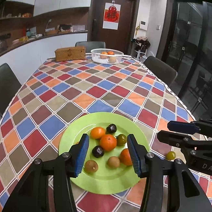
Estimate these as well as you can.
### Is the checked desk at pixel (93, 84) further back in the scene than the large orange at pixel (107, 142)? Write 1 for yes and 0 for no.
1

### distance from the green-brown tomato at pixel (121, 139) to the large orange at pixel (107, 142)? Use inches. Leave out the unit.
1.5

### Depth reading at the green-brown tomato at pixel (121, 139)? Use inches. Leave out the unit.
9.1

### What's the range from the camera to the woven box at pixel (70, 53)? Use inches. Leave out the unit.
27.2

